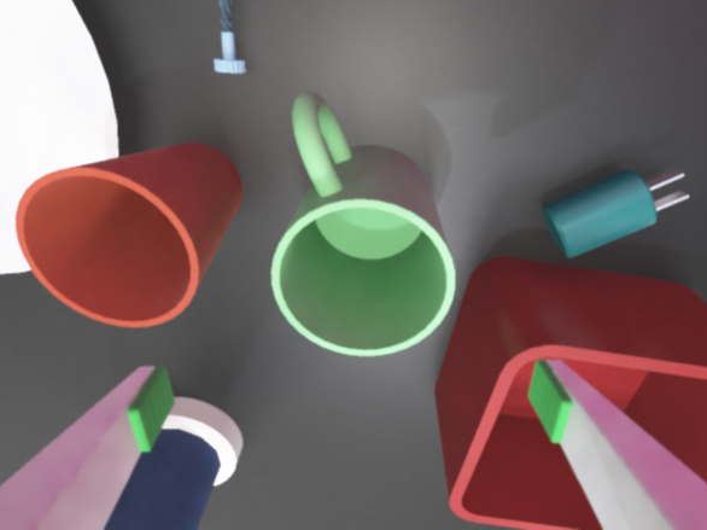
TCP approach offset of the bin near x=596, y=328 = 7.1 cm
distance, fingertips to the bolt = 16.9 cm
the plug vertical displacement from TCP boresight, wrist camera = Up by 0.8 cm
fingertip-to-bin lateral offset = Right by 11.5 cm
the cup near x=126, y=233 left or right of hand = Left
